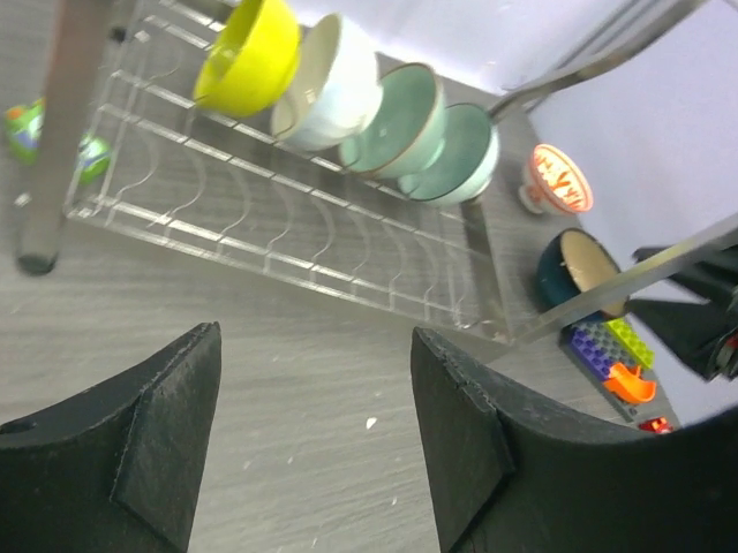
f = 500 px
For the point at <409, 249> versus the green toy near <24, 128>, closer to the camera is the green toy near <24, 128>.
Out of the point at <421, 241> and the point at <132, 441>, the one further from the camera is the point at <421, 241>.
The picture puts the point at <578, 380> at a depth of 61.6 cm.
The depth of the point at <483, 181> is 49.2 cm.
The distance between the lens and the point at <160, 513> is 9.1 cm.
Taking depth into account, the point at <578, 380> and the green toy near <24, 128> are 61.5 cm apart.
